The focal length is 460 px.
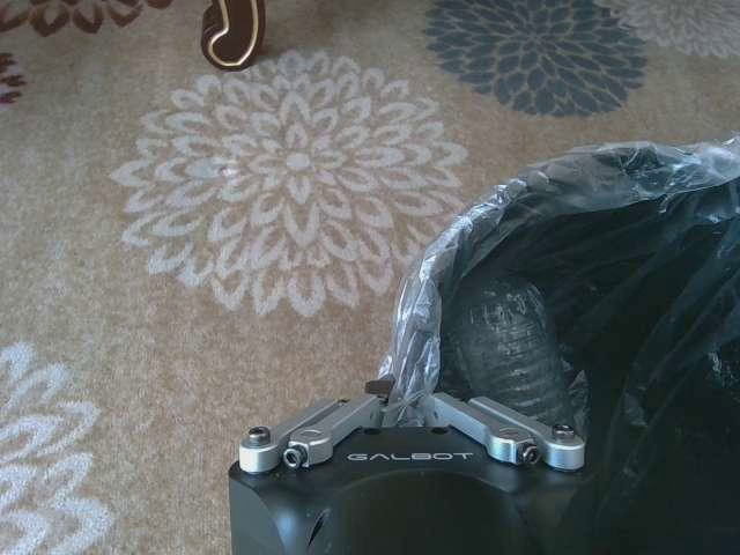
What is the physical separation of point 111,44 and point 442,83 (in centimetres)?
50.1

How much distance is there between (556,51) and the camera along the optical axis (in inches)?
29.44

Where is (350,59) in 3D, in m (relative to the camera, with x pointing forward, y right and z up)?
(0.700, -0.033, 0.347)

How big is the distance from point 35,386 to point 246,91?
456mm

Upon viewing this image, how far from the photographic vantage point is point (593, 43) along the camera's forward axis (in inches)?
30.11

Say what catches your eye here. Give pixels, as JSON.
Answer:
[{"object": "clear liner", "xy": [419, 313]}, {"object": "bin", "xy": [601, 348]}]

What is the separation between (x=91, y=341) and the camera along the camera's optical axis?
0.47 metres

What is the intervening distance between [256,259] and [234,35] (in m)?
0.34

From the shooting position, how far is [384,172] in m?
0.60

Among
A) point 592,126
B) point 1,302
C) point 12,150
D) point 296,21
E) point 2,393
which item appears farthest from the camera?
point 296,21

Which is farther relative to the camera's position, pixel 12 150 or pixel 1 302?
pixel 12 150

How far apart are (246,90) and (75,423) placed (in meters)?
0.48

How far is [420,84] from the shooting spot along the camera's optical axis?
68.5 centimetres

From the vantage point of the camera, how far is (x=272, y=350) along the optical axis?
475 mm

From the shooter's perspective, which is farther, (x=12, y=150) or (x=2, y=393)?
(x=12, y=150)

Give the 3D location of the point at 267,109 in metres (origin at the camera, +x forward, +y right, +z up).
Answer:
(0.638, -0.147, 0.246)

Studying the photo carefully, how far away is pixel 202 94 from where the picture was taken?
25.30 inches

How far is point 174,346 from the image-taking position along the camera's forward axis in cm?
47.0
